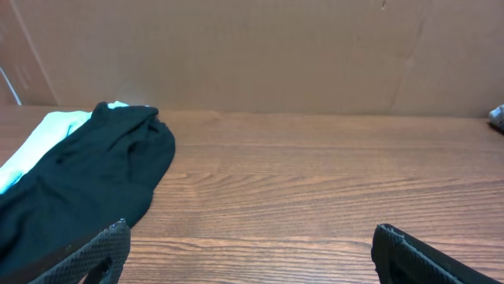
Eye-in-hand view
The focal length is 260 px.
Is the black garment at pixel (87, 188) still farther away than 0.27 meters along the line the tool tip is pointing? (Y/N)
N
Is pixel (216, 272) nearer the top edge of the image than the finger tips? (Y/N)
N
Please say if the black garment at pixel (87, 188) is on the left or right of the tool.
Left
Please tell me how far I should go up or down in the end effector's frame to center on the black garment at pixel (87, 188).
0.123 meters down
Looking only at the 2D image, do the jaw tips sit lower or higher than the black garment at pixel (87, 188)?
Lower
